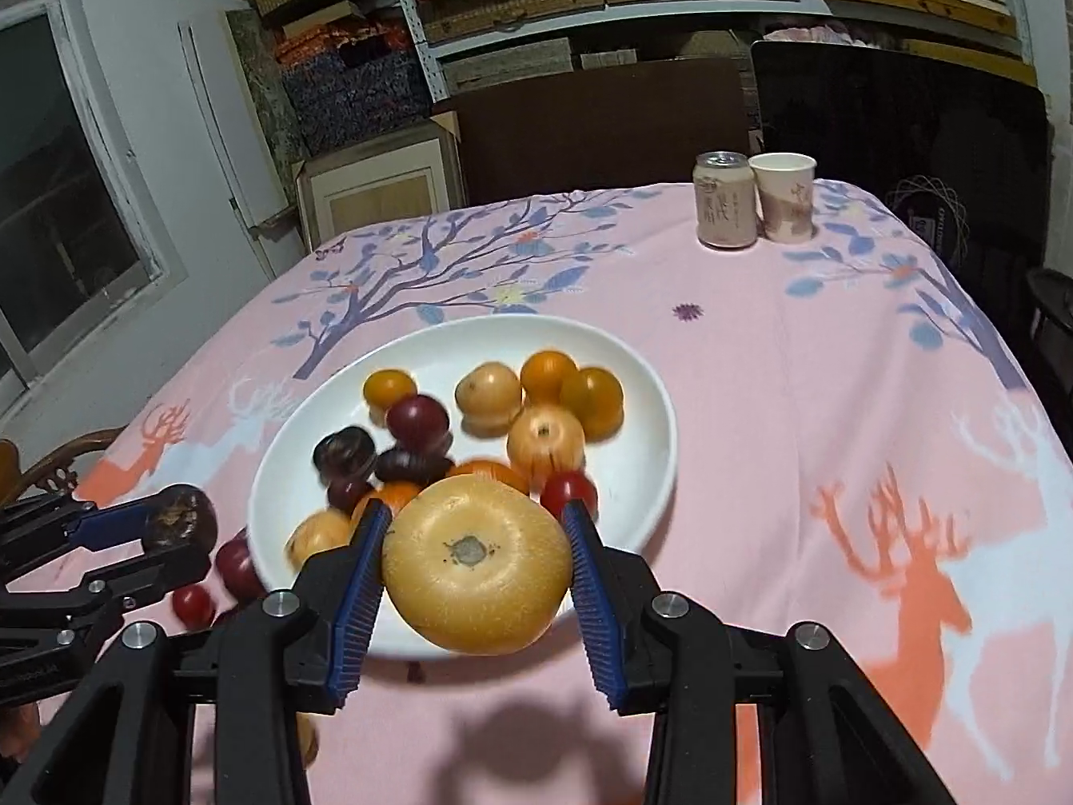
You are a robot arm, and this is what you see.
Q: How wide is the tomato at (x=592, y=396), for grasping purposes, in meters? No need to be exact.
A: around 0.03 m
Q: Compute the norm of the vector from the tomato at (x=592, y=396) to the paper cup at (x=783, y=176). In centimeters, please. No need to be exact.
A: around 32 cm
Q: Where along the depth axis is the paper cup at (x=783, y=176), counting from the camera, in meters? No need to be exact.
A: around 0.37 m
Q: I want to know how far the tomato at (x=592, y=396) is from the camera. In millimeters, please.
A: around 268 mm
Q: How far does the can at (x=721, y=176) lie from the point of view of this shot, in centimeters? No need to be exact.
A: around 40 cm
